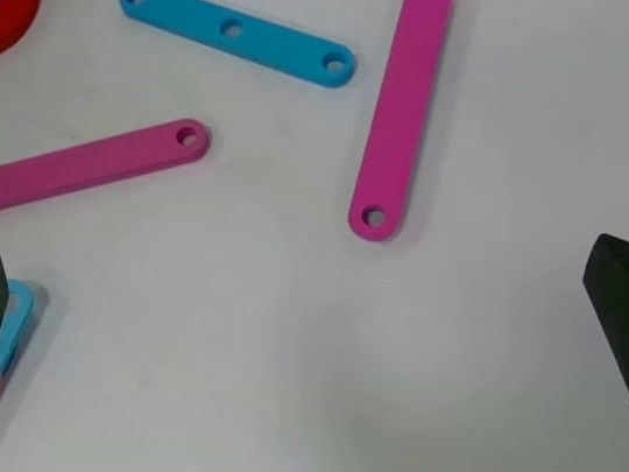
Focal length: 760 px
Depth of the spot at pixel column 560, row 311 from the viewer? No need to be exact. Reply in plain English. From the lens, the spot at pixel column 560, row 311 is about 29 cm away.
Depth reading at the spot at pixel column 227, row 107? No need to be exact. Reply in plain English. Seen from the camera, the spot at pixel column 227, row 107 lies at a depth of 34 cm.
Distance of the spot at pixel column 329, row 82 from the lens? No need to be exact. Reply in plain English. The spot at pixel column 329, row 82 has a depth from the camera of 33 cm.
